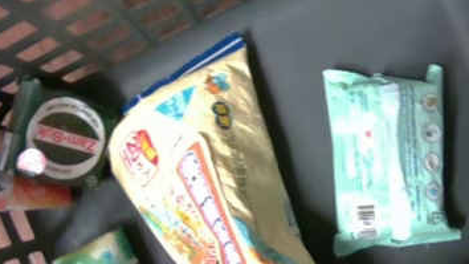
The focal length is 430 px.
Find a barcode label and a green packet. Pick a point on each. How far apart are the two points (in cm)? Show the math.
Barcode label: at (366, 210), depth ≈ 29.0 cm
Green packet: at (387, 122), depth ≈ 27.9 cm
Offset in the image plane ≈ 5.8 cm
Depth offset = 29.0 - 27.9 = 1.1 cm
Straight-line distance = √(offset in the image plane² + depth offset²) = √(5.8² + 1.1²) = 5.9 cm
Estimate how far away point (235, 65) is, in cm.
29.8
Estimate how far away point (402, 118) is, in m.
0.28
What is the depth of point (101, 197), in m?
0.34
